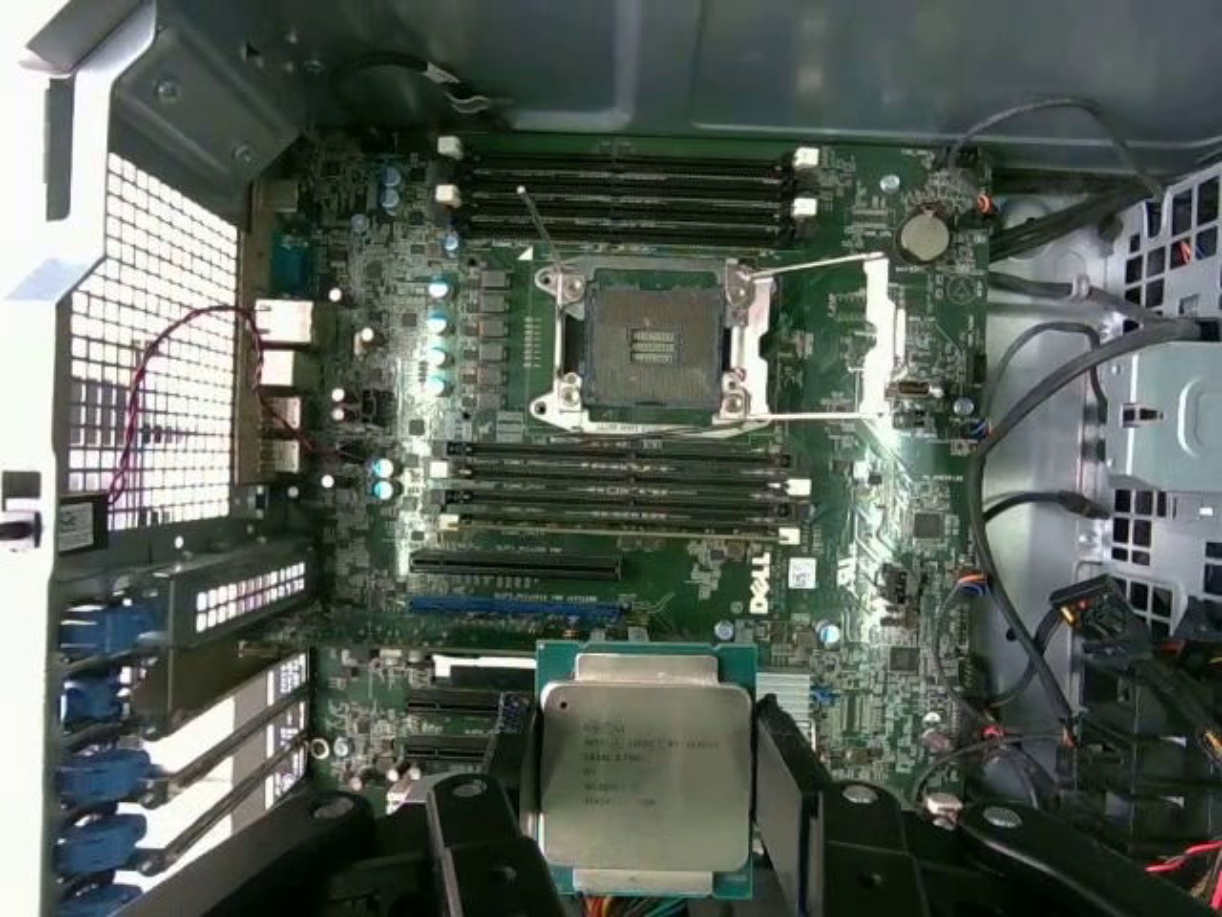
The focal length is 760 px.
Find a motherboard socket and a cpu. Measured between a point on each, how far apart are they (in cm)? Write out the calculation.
Motherboard socket: pixel (650, 342), depth ≈ 32.4 cm
Cpu: pixel (648, 770), depth ≈ 15.2 cm
Gap across the image ≈ 11.6 cm
Depth gap = 32.4 − 15.2 = 17.2 cm
Total distance = √(gap across the image² + depth gap²) = √(11.6² + 17.2²) = 20.7 cm
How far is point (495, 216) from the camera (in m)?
0.325
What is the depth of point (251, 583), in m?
0.270
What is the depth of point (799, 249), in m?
0.325
